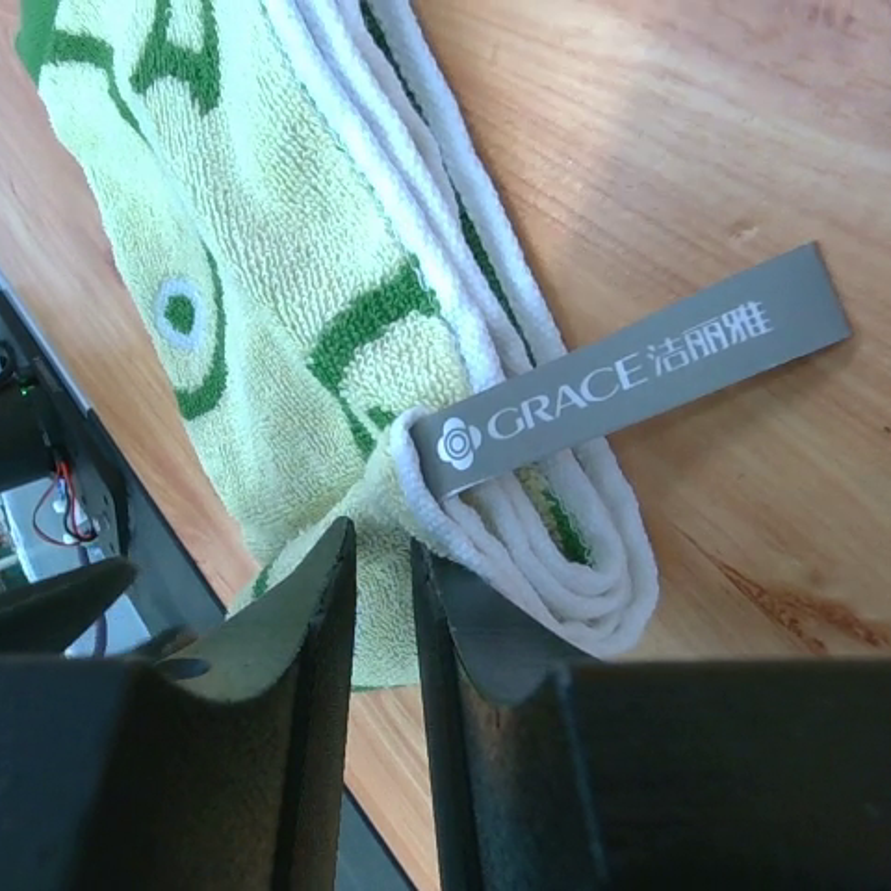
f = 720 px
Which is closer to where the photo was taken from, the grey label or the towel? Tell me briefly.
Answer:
the grey label
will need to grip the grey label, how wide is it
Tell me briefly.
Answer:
Probably around 0.012 m.
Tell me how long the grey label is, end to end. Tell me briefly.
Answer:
Estimated 0.059 m.
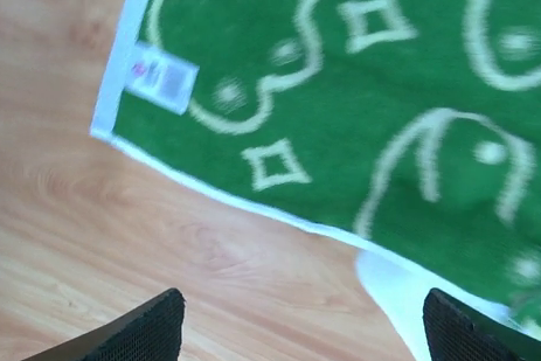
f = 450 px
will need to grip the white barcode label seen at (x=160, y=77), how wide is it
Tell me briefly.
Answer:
Probably around 0.032 m.
